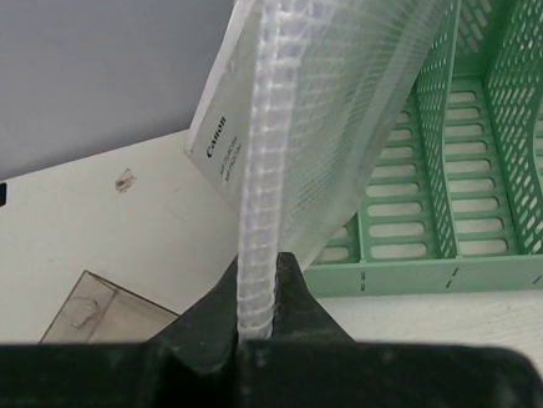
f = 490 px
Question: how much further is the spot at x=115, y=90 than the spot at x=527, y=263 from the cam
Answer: Around 150 mm.

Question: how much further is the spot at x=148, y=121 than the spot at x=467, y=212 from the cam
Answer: Around 106 mm.

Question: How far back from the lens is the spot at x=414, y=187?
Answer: Around 528 mm.

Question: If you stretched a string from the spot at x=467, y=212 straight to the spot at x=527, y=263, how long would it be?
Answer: Around 111 mm.

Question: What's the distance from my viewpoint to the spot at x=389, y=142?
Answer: Around 556 mm.

